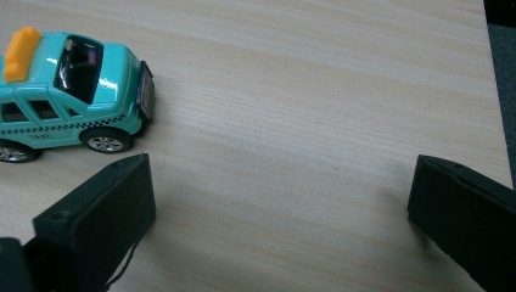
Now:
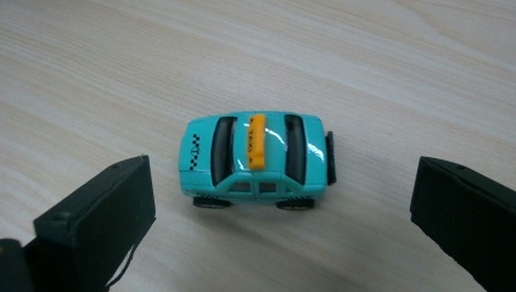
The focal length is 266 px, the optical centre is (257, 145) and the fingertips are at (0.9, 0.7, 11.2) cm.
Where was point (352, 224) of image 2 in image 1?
[179, 160]
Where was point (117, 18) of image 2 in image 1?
out of view
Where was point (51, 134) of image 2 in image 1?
out of view
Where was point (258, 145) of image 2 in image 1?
[11, 50]
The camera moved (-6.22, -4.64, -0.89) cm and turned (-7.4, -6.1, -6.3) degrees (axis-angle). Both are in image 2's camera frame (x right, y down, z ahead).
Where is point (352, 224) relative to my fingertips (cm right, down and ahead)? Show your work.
Match in image 1: (179, 160)
Lens distortion: small
With the camera's turn undone = (179, 160) rotated by (7.4, 6.1, 6.3) degrees = (209, 119)
Disparity in x = 209 - 352 = -143 px
Pixels from centre = 209 - 257 = -48 px
Depth = (focal length · move right - pixels from centre · move ahead) / disparity = (266 · (-6.22) - (-48) · (-0.89)) / (-143) = (-1654.52 - 42.72) / (-143) = -1697.24 / (-143) = 11.9 cm
Right of the camera = (x - centre x) · depth / focal length = (352 - 257) · 11.9 / 266 = 4.2 cm
Down from the camera = (y - centre y) · depth / focal length = (224 - 145) · 11.9 / 266 = 3.5 cm
From the fingertips = (right, down, depth) - fingertips = (4.2, 3.5, 11.9) - (0.9, 0.7, 11.2) = (3.3, 2.8, 0.7) cm
Between the fingers? no
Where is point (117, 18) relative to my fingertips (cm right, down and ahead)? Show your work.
Match in image 1: out of view, so can't triangulate
Depth by eye ≈ 16.8 cm
Right of the camera ≈ -9.0 cm
Down from the camera ≈ -8.1 cm
From the fingertips = (right, down, depth) - fingertips = (-9.0, -8.1, 16.8) - (0.9, 0.7, 11.2) = (-9.9, -8.8, 5.6) cm
Between the fingers? no
